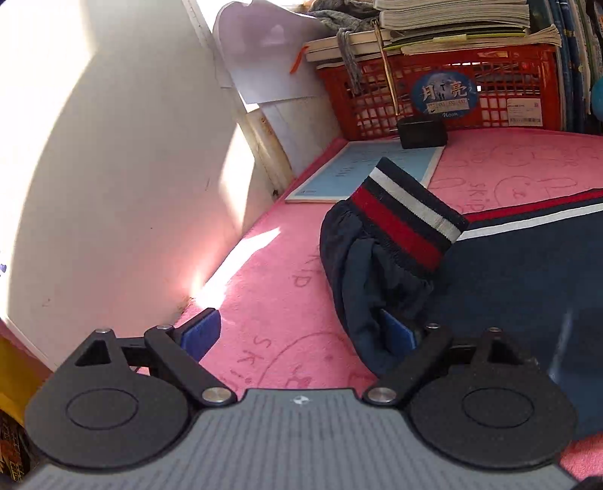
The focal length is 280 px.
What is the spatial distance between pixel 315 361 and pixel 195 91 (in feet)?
0.89

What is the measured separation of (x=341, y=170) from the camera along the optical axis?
358mm

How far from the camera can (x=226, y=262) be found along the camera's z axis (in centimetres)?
27.4

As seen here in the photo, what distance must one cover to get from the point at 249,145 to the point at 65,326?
0.880ft

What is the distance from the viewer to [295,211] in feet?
1.02

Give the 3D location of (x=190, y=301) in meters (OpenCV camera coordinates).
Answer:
(-0.105, 0.054, 0.250)

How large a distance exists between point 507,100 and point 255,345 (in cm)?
42.5

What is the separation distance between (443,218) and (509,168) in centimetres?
16.9

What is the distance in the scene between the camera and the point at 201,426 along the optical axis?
0.05m

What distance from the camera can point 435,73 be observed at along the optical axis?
1.030 ft

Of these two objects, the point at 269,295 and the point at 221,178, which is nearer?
the point at 269,295

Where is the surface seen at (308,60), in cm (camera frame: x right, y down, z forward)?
(1.1, -29.4, 38.2)

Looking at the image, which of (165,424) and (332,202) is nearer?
(165,424)

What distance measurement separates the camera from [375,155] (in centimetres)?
36.3

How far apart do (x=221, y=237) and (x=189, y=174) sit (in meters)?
0.07

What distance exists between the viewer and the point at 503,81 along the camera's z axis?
0.26 metres

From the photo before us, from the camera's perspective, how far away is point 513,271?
143 millimetres

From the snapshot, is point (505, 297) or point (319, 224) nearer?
point (505, 297)

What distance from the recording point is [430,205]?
6.35 inches

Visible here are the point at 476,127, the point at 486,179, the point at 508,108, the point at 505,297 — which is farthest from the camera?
the point at 476,127

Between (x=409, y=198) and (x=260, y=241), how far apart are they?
15.9 cm

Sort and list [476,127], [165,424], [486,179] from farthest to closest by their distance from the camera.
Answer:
1. [476,127]
2. [486,179]
3. [165,424]

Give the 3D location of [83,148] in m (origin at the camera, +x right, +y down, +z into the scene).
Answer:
(-0.173, -0.076, 0.163)
